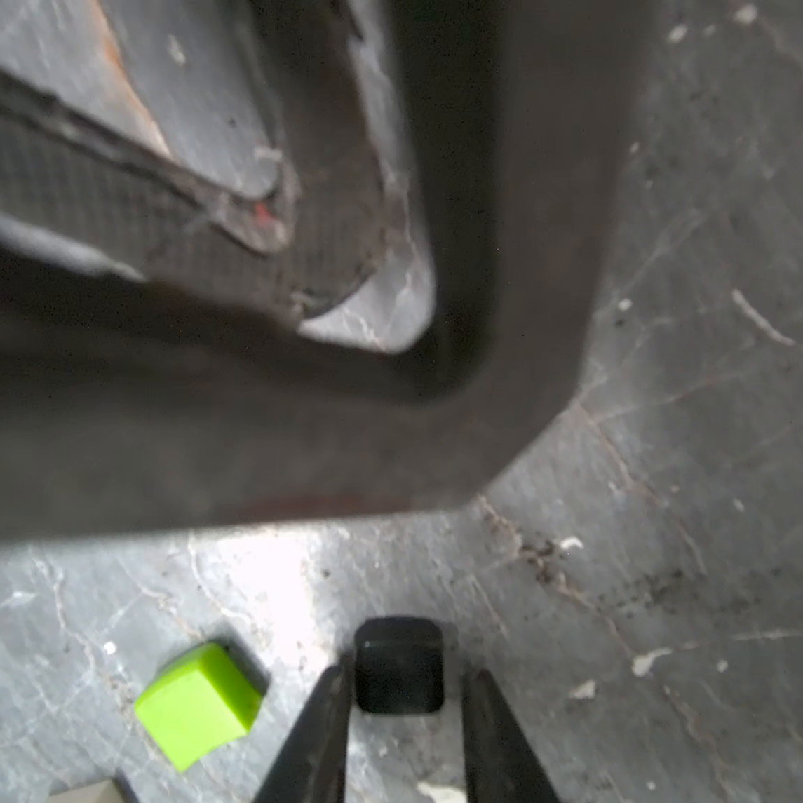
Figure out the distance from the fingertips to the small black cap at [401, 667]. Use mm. around 9 mm
